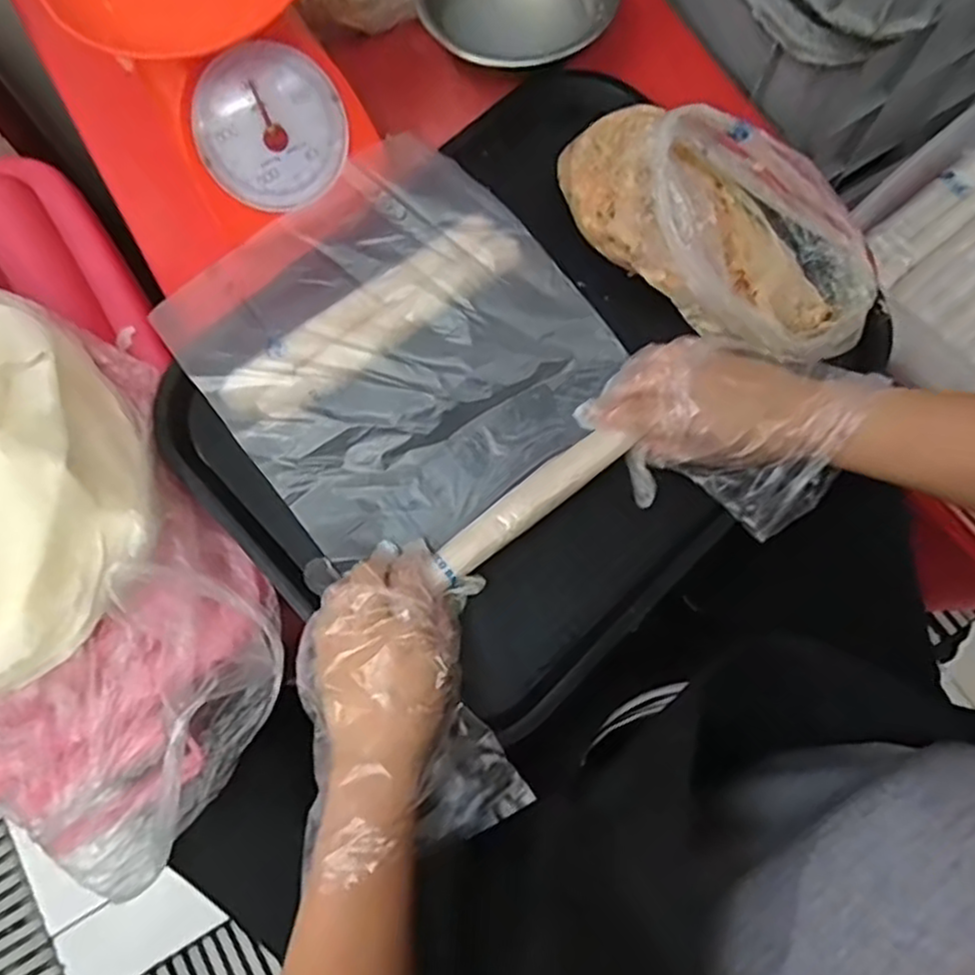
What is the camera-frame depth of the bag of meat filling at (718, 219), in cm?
46.6
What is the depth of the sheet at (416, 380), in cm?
49.2
